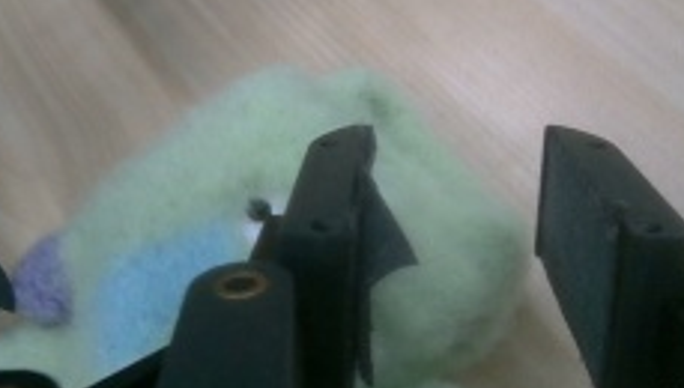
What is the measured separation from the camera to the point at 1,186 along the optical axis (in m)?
0.187

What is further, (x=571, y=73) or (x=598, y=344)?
(x=571, y=73)

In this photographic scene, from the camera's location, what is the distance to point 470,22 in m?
0.162

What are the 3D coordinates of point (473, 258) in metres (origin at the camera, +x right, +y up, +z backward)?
(0.021, -0.010, -0.105)

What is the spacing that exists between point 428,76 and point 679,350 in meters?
0.104

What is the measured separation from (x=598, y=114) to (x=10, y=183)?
15.6 centimetres

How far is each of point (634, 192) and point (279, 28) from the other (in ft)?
0.405

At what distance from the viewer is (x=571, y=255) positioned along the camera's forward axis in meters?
0.084

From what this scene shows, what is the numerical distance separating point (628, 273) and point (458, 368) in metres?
0.067

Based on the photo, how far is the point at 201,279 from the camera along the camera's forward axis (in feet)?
0.233

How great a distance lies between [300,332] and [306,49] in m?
0.116

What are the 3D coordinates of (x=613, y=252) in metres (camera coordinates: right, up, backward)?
(0.030, -0.007, -0.071)

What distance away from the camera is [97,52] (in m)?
0.194

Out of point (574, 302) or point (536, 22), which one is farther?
point (536, 22)

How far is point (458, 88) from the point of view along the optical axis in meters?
0.157

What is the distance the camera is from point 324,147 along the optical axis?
0.309 feet

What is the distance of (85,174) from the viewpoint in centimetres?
18.0

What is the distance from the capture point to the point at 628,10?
0.150 meters

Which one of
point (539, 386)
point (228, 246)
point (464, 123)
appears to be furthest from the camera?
point (464, 123)

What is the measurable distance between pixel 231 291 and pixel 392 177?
46mm

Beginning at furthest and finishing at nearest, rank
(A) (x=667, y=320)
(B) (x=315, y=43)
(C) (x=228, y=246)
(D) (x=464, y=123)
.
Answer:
(B) (x=315, y=43) → (D) (x=464, y=123) → (C) (x=228, y=246) → (A) (x=667, y=320)

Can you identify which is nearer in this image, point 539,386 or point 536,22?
point 539,386

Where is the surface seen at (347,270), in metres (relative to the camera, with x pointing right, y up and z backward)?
(0.001, -0.008, -0.072)
